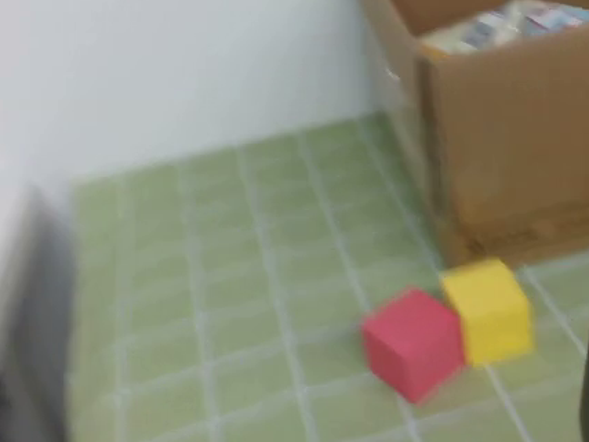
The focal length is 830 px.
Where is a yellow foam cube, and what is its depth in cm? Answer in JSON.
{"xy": [483, 292], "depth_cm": 43.8}
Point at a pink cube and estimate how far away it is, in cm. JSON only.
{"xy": [413, 337], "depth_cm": 41.9}
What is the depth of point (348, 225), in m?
0.573
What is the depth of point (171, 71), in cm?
65.2
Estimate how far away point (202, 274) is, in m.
0.555
